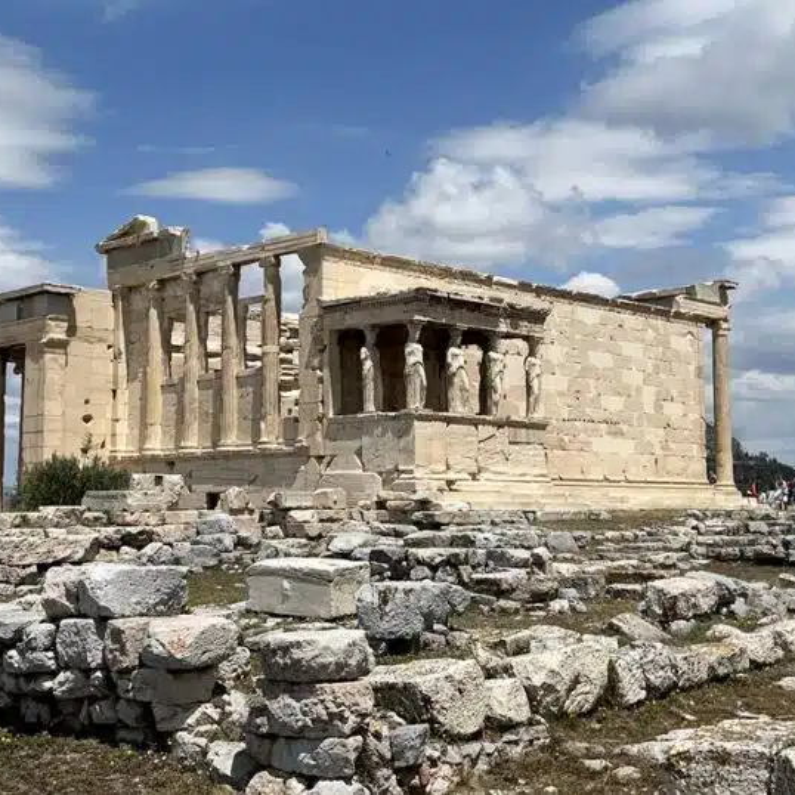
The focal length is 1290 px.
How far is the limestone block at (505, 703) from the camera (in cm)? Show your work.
Edge pixels: (508, 678), (508, 727)
Actual span ≈ 27.8 cm
Span in the image = 727 - 678 = 49 px
Distance = focal length * actual span / span in the image = 1290 * 27.8 / 49 = 731.9 cm
